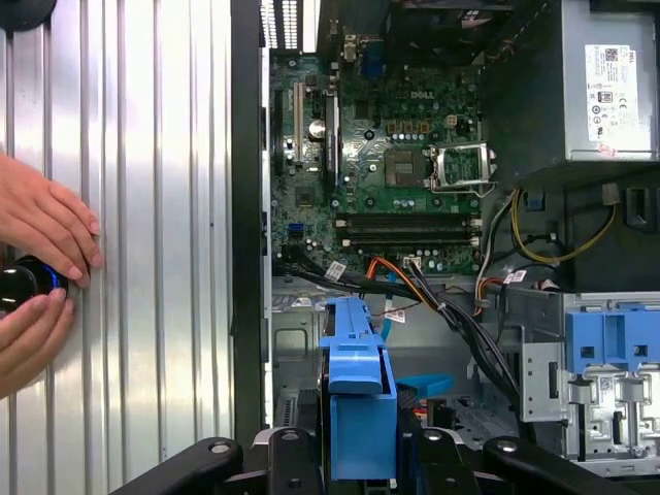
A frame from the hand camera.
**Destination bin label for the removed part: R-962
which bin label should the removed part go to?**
R-962

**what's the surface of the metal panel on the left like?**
It's silvery metal with long parallel ridges running up and down the image.

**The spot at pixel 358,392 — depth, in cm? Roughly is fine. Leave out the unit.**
13

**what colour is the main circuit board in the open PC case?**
Green

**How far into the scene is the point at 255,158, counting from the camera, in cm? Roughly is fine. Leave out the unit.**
29

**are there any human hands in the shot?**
Yes, at the left edge

